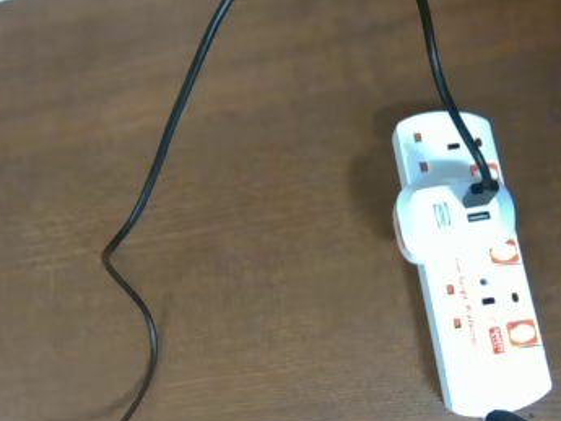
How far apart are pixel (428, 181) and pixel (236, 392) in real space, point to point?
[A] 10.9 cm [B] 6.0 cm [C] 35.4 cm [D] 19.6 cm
[D]
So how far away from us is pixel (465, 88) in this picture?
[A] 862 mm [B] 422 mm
[B]
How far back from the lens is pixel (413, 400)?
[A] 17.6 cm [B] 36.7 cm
[B]
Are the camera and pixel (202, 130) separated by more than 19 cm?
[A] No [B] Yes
[B]
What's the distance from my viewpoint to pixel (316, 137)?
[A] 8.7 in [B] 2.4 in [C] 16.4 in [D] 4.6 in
[C]
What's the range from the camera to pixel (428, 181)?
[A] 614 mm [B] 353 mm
[B]
